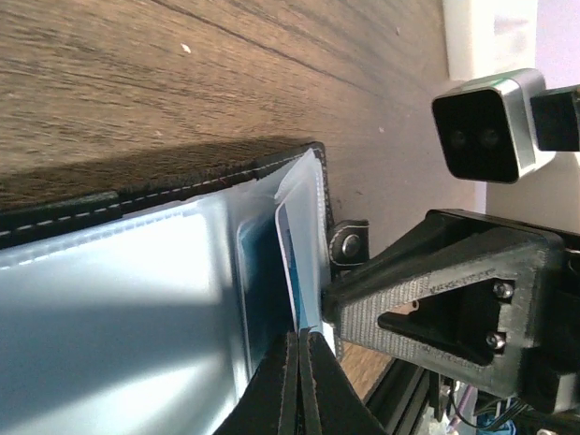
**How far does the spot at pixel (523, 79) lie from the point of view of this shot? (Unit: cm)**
13.3 cm

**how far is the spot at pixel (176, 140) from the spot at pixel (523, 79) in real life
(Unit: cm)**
12.6 cm

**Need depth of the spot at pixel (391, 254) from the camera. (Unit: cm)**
15.6 cm

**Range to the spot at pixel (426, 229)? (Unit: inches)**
6.5 in

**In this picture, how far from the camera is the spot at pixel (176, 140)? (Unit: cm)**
9.5 cm

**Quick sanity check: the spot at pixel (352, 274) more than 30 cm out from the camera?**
no

